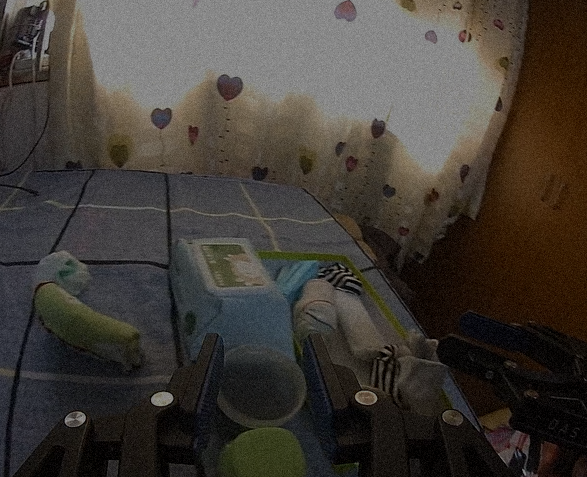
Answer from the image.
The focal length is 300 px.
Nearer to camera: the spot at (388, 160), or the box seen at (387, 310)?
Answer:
The box seen at (387, 310)
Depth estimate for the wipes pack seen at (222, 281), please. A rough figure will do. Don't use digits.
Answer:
Twenty-five centimetres
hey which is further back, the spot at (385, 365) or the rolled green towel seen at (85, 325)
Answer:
The spot at (385, 365)
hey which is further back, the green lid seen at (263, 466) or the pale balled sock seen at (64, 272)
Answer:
The pale balled sock
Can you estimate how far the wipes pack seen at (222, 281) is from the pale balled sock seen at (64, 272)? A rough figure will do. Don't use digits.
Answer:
Sixteen centimetres
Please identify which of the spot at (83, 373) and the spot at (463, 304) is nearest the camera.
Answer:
The spot at (83, 373)
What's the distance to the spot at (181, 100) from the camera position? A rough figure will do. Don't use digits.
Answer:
Fifty-six centimetres
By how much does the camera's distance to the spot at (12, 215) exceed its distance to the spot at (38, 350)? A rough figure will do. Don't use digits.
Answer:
Twelve centimetres
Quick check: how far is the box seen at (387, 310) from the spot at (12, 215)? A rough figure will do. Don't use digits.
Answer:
Fifty-nine centimetres
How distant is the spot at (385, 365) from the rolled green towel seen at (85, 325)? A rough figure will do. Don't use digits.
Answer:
Twenty-nine centimetres
